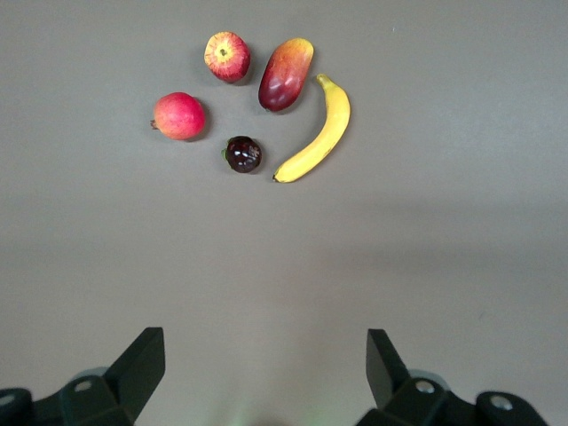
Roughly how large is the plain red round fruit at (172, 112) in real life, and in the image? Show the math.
True size ≈ 7.9 cm
Edge pixels: (157, 102), (200, 131)
Size in pixels = sqrt((200 - 157)^2 + (131 - 102)^2) = 52 px
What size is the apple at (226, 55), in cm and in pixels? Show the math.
True size ≈ 7.1 cm
Edge pixels: (209, 38), (244, 73)
Size in pixels = sqrt((244 - 209)^2 + (73 - 38)^2) = 49 px
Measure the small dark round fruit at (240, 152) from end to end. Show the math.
True size ≈ 6.2 cm
Edge pixels: (228, 140), (255, 167)
Size in pixels = sqrt((255 - 228)^2 + (167 - 140)^2) = 38 px
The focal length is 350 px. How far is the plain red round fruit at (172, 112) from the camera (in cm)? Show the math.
Distance from the camera = focal length * true size / size in pixels = 350 * 7.9 / 52 = 53.2 cm
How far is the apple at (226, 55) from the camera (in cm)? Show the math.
Distance from the camera = focal length * true size / size in pixels = 350 * 7.1 / 49 = 50.7 cm
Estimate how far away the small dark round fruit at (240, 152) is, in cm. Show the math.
Distance from the camera = focal length * true size / size in pixels = 350 * 6.2 / 38 = 57.1 cm
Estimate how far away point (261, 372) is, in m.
0.68
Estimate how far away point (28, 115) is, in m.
0.61
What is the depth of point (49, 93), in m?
0.60
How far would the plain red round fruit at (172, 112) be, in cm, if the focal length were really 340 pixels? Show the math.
Distance from the camera = focal length * true size / size in pixels = 340 * 7.9 / 52 = 51.7 cm
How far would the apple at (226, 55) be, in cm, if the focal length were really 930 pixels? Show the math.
Distance from the camera = focal length * true size / size in pixels = 930 * 7.1 / 49 = 134.8 cm
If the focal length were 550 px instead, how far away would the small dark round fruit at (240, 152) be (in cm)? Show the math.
Distance from the camera = focal length * true size / size in pixels = 550 * 6.2 / 38 = 89.7 cm
